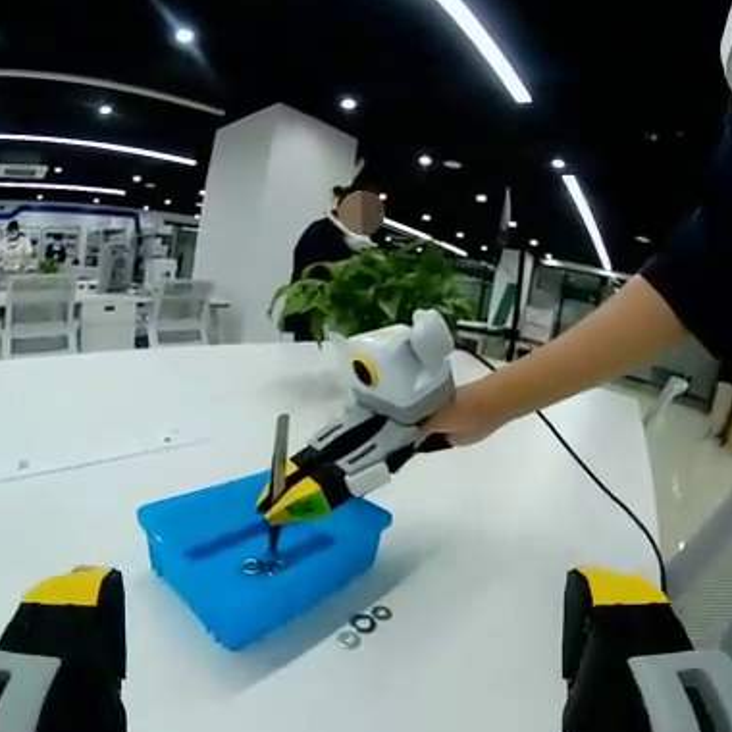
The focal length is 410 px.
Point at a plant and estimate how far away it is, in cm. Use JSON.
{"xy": [374, 289], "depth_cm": 70.1}
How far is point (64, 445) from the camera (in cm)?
42.1
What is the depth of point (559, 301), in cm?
508.3
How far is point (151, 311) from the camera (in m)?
2.661
